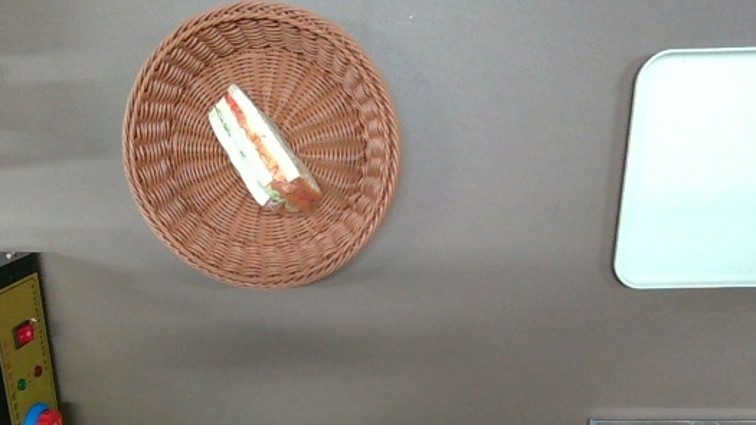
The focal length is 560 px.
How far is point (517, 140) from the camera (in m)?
0.627
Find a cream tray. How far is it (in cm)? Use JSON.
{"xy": [717, 166], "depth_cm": 62.6}
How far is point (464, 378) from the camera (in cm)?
71.2
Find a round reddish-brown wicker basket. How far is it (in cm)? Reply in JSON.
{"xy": [183, 209], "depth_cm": 64.0}
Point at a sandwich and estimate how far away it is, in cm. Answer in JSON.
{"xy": [264, 151], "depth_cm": 53.6}
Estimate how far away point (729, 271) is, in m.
0.660
